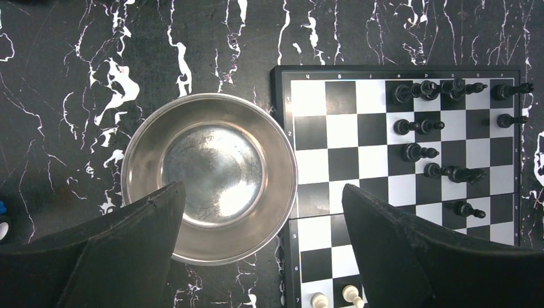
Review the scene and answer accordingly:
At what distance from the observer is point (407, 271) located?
0.082 metres

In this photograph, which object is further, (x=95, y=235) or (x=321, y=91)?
(x=321, y=91)

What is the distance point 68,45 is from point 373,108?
0.278m

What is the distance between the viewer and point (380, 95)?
0.890 feet

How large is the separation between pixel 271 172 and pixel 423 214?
16.8cm

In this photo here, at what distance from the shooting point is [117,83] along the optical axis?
0.790 feet

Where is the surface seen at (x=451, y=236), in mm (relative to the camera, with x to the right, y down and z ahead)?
(52, 23, 78)

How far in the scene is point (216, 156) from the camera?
25.6 centimetres

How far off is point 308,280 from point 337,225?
6.0 centimetres

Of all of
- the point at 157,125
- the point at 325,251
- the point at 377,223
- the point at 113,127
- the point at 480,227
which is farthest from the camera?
the point at 480,227

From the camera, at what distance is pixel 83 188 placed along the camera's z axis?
0.240m

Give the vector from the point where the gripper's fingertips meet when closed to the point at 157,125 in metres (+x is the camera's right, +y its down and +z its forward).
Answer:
(-0.084, -0.042, 0.069)

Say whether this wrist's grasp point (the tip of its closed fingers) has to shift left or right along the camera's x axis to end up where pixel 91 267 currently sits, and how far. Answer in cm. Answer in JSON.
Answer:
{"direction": "left", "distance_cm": 4.3}

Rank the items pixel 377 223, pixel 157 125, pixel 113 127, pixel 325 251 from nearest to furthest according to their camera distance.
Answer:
pixel 377 223, pixel 157 125, pixel 113 127, pixel 325 251

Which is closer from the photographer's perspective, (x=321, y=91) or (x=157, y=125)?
(x=157, y=125)

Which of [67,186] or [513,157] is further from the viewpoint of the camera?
[513,157]

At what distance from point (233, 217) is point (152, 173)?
8.3 centimetres

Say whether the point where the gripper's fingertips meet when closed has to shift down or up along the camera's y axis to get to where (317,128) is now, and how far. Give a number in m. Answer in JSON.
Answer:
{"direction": "up", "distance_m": 0.044}

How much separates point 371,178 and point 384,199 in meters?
0.027

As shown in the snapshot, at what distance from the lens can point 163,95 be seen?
249 mm

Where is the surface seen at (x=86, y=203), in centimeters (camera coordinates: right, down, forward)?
(-15.8, 4.1, 24.1)

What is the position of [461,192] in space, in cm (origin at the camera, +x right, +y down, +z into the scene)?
(21.0, 3.8, 29.6)

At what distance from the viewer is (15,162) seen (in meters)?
0.229

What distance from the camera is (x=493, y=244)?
0.070 m

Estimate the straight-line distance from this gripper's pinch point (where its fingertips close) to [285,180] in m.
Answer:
0.096

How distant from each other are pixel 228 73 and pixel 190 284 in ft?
0.663

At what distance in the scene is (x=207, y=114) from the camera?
0.788 ft
